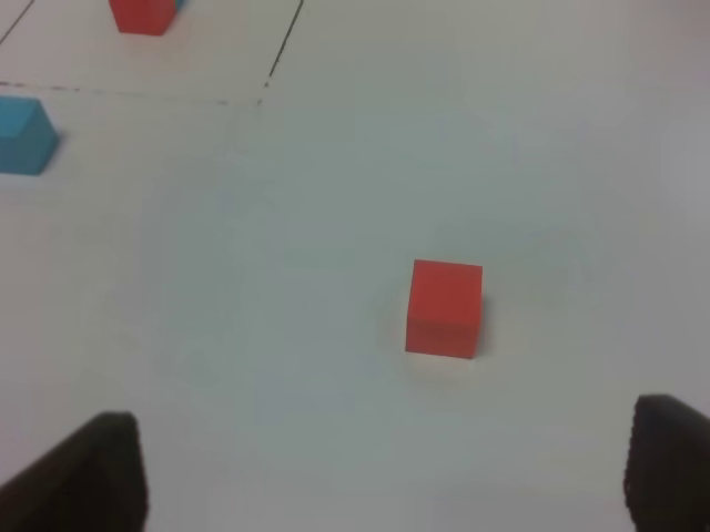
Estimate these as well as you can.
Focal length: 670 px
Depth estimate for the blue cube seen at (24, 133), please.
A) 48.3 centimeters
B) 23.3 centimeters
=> A) 48.3 centimeters
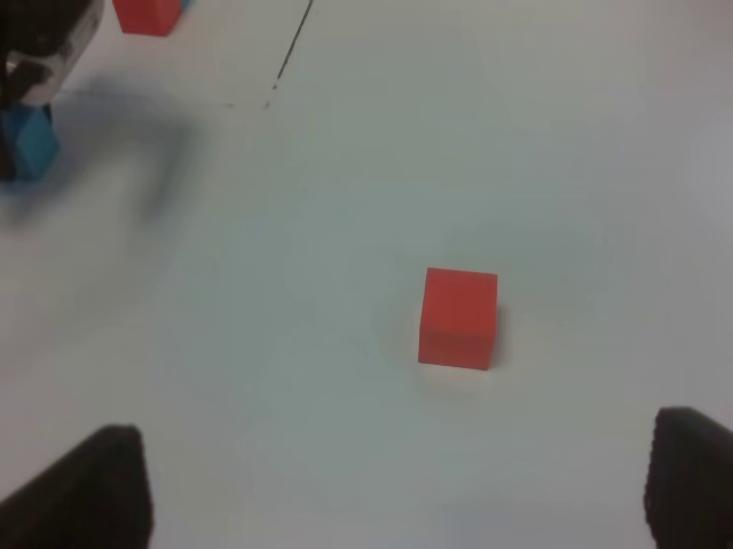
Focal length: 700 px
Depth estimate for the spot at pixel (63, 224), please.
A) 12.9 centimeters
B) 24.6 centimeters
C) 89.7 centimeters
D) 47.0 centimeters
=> D) 47.0 centimeters
